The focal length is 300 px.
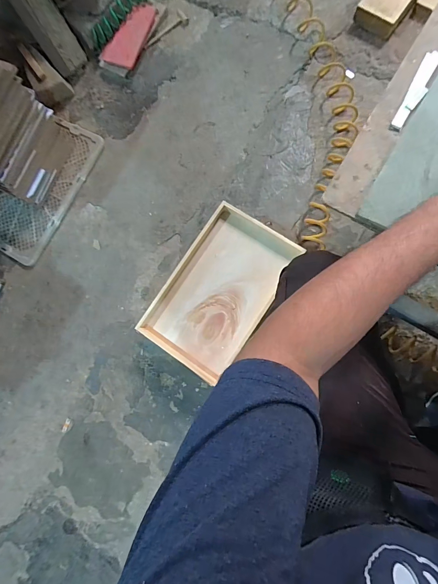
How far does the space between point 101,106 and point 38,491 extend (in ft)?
3.940

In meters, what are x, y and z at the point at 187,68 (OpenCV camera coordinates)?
(-0.103, -0.728, 0.964)

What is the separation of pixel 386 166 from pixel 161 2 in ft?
3.615

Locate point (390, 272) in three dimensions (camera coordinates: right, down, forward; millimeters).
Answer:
(151, -17, 261)

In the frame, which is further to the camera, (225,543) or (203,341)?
(203,341)

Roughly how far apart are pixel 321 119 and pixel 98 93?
2.418 ft

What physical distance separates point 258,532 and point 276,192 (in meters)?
0.850

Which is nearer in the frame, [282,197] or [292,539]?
[292,539]

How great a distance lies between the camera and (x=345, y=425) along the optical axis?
15.31 inches

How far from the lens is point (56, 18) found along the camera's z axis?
912 mm

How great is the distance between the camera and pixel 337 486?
0.323m

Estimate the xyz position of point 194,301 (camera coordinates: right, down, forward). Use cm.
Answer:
(-6.2, 2.3, 74.3)

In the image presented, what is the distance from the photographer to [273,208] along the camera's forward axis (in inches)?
34.41

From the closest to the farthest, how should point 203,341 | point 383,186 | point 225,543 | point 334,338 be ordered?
point 225,543
point 334,338
point 383,186
point 203,341

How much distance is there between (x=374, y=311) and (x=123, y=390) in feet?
2.565

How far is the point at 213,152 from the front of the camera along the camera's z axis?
36.27 inches

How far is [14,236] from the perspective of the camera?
964 millimetres

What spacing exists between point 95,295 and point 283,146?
0.742 metres

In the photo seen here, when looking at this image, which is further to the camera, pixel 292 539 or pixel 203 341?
pixel 203 341

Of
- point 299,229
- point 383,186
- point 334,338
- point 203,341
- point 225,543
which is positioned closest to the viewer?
point 225,543

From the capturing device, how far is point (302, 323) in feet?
0.798

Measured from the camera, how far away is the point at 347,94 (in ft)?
2.865

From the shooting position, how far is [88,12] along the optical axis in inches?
36.97
